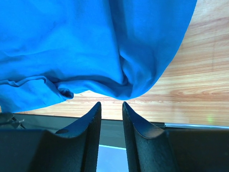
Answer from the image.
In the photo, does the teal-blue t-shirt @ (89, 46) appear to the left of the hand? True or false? true
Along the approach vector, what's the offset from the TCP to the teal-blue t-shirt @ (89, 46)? 5.4 centimeters
